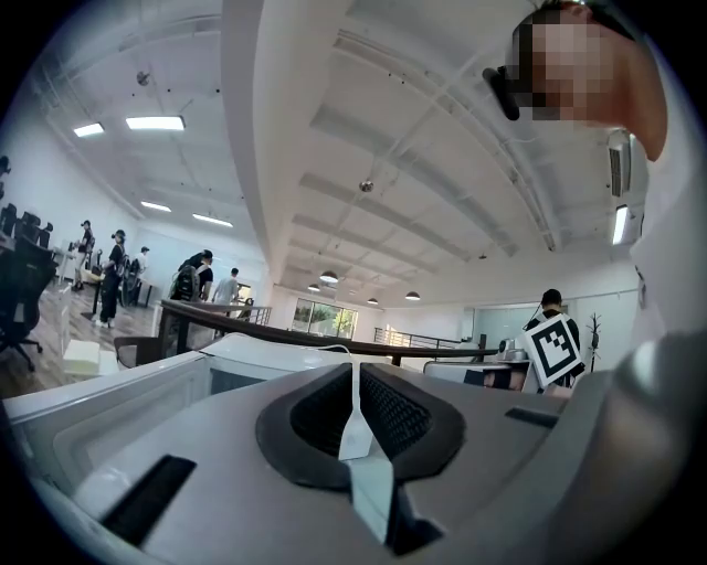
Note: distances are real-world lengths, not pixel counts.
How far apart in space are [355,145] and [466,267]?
5290 millimetres

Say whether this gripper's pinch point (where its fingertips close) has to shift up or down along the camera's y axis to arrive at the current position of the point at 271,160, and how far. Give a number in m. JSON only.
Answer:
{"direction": "up", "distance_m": 1.253}

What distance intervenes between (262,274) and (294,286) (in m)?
1.431

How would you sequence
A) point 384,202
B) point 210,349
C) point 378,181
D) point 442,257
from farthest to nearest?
point 442,257, point 384,202, point 378,181, point 210,349

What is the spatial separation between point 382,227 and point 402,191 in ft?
4.865

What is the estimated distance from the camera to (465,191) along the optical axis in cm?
258.1

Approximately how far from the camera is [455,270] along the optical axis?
18.270ft

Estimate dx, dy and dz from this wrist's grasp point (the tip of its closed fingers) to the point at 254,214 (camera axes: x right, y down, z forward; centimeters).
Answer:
(-130.0, -89.8, 176.6)

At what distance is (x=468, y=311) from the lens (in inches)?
220.02

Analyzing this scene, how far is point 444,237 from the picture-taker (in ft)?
14.287

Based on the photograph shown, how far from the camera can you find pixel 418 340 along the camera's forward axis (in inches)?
241.05

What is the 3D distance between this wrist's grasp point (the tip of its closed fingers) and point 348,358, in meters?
0.555

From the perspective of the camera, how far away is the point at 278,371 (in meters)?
0.339

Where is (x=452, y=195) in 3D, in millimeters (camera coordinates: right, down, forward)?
(1841, -1605, 2711)

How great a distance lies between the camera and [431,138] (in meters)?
1.827

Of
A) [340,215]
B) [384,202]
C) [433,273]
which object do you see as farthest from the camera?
[433,273]

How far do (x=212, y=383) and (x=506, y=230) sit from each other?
5153 mm

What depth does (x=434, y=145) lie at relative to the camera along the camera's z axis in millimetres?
1914

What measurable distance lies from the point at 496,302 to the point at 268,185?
6155 mm

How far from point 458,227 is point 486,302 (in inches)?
104.09

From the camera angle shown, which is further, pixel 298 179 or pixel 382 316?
pixel 382 316

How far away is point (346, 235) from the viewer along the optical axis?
5068 millimetres

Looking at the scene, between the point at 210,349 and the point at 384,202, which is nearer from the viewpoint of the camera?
the point at 210,349

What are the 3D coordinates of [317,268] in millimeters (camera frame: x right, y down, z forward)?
(-1531, -467, 6669)

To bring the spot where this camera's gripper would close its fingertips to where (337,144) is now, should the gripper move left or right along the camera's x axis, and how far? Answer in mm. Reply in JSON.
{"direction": "left", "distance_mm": 299}

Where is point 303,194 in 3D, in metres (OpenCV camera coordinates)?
(-1.253, -2.064, 3.670)

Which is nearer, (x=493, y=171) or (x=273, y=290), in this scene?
(x=493, y=171)
